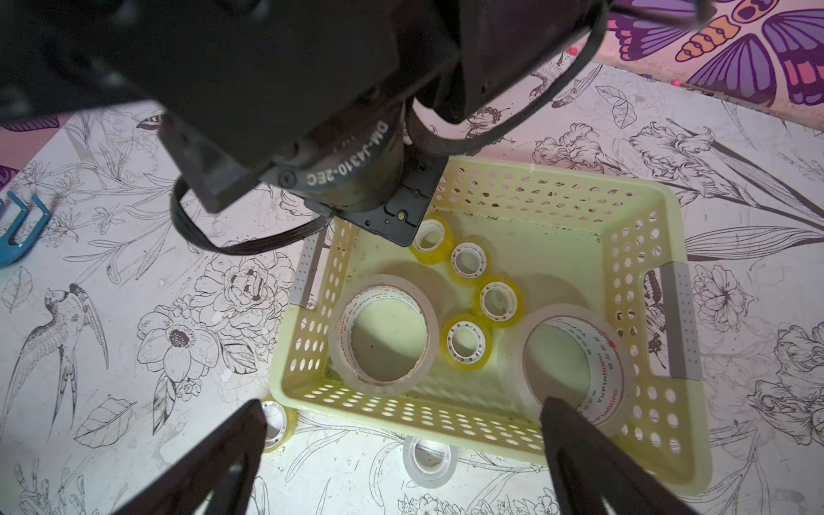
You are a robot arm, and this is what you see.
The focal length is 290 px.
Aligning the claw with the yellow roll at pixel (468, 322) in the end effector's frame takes 0.06 meters right and 0.09 meters down.
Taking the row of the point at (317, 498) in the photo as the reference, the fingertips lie above it.
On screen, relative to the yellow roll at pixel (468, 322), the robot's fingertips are lower.
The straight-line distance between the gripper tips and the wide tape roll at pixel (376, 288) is 0.18 meters.
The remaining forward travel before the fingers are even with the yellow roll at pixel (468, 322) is 0.16 meters.
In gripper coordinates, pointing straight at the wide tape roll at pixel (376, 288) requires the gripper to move down.
